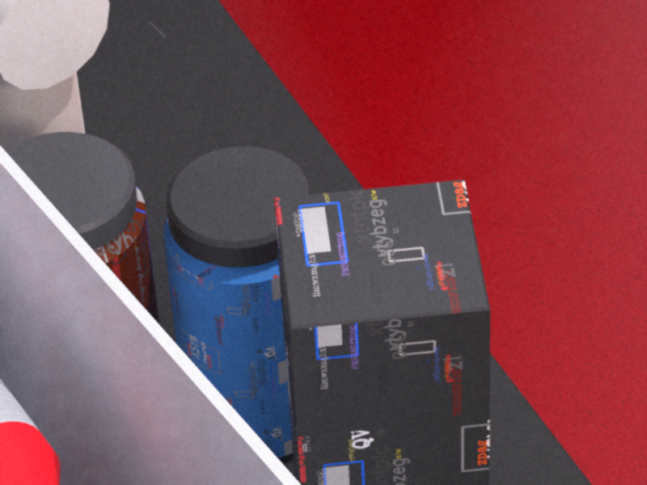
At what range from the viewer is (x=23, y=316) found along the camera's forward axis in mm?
1001

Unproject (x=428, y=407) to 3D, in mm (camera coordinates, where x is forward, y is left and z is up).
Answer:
(947, -39, -61)

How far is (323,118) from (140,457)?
4.390 ft

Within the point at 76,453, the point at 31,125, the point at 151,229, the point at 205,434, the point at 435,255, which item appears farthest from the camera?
the point at 151,229

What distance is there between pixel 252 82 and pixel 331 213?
363mm

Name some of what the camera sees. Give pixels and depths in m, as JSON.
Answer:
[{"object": "jar", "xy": [234, 280], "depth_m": 1.039}]

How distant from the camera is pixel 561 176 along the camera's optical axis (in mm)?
2204

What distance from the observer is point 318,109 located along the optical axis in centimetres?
227.9

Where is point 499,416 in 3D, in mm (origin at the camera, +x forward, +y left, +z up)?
(1136, -78, -77)

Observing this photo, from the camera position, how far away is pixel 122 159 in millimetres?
1036

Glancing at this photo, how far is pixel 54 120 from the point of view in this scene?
110.1 cm

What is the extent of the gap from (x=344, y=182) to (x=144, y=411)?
1.148ft

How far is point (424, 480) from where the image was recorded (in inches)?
38.41

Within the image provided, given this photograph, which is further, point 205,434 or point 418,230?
point 418,230

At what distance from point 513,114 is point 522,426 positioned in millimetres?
1152

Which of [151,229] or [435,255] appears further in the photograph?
[151,229]

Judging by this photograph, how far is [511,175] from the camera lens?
2.208m

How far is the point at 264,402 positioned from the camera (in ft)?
3.577
